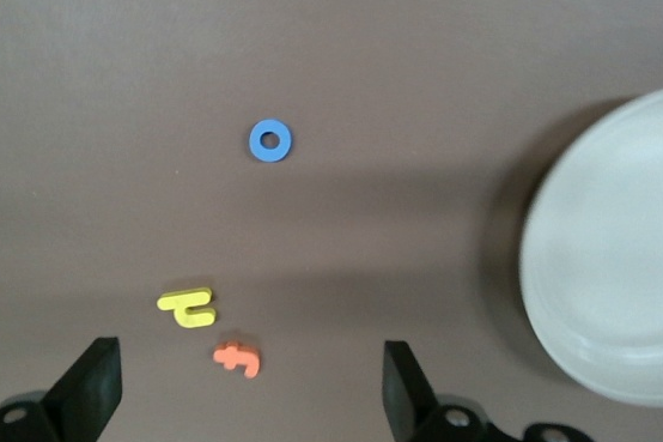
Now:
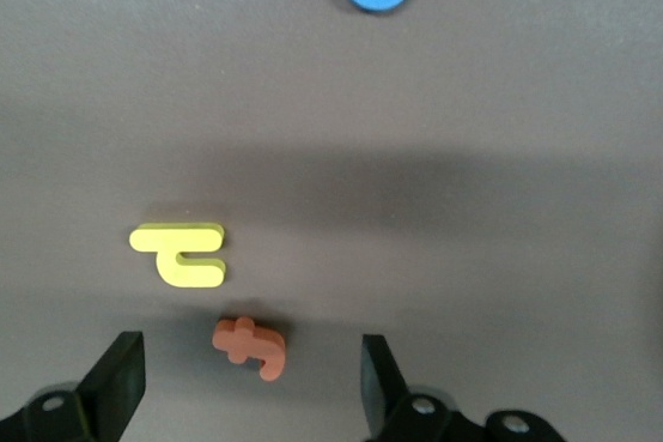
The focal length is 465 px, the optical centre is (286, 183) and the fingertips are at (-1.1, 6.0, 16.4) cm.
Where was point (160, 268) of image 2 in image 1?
[177, 318]
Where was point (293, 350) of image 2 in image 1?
[266, 357]
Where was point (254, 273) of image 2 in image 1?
[233, 314]
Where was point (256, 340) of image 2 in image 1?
[240, 353]
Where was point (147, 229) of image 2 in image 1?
[166, 297]
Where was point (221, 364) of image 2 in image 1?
[219, 370]
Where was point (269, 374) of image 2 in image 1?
[251, 374]
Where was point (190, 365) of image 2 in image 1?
[199, 372]
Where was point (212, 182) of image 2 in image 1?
[200, 264]
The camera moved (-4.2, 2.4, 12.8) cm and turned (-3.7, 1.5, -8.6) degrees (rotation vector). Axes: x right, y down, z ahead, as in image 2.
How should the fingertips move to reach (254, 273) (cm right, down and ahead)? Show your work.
Same point in image 1: (233, 314)
Lens distortion: small
Corrected for the turn = (233, 314) rotated by (3.7, -1.5, 8.6) degrees = (205, 273)
Shift in x = 205 - 254 = -49 px
Pixels from centre = 205 - 286 = -81 px
Depth = (focal length * move right - pixels from centre * move ahead) / shift = (465 * (-4.2) - (-81) * 12.8) / (-49) = (-1953 - (-1036.8)) / (-49) = -916.2 / (-49) = 18.7 cm
Right of the camera = (x - centre x) * depth / focal length = (254 - 286) * 18.7 / 465 = -1.3 cm
Down from the camera = (y - centre y) * depth / focal length = (273 - 183) * 18.7 / 465 = 3.6 cm
Offset = (right, down, depth) - fingertips = (-1.3, 3.6, 18.7) - (-1.1, 6.0, 16.4) = (-0.2, -2.4, 2.3) cm
Between the fingers? no
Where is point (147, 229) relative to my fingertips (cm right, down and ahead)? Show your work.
Same point in image 1: (166, 297)
Lens distortion: small
Corrected for the turn = (166, 297) rotated by (3.7, -1.5, 8.6) degrees = (141, 247)
Shift in y = 247 - 229 = 18 px
Pixels from centre = 247 - 183 = 64 px
Depth = (focal length * move down - pixels from centre * move ahead) / shift = (465 * 2.4 - 64 * 12.8) / 18 = (1116 - 819.2) / 18 = 296.8 / 18 = 16.5 cm
Right of the camera = (x - centre x) * depth / focal length = (147 - 286) * 16.5 / 465 = -4.9 cm
Down from the camera = (y - centre y) * depth / focal length = (229 - 183) * 16.5 / 465 = 1.6 cm
Offset = (right, down, depth) - fingertips = (-4.9, 1.6, 16.5) - (-1.1, 6.0, 16.4) = (-3.8, -4.4, 0.1) cm
Between the fingers? no
